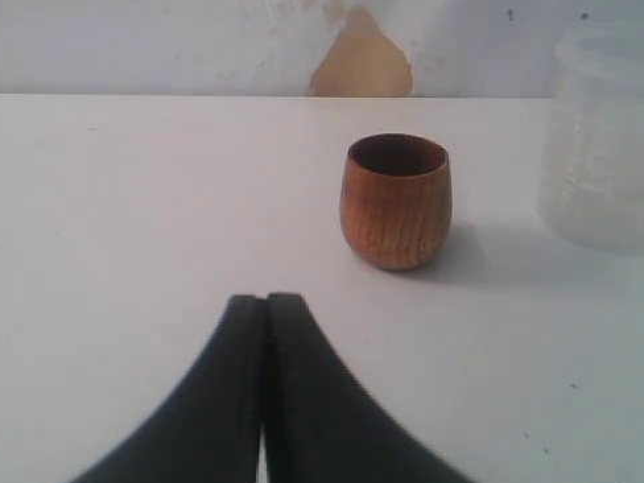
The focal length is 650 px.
**After turning the printed photo 180 degrees, which side of the frosted cup at (609,172) is the wooden cup at (395,189) on, right or left?**
right

**Which way would you flick the wooden cup at (395,189), left or right from the camera's view, to shrink its gap to the frosted cup at (609,172)?**
right

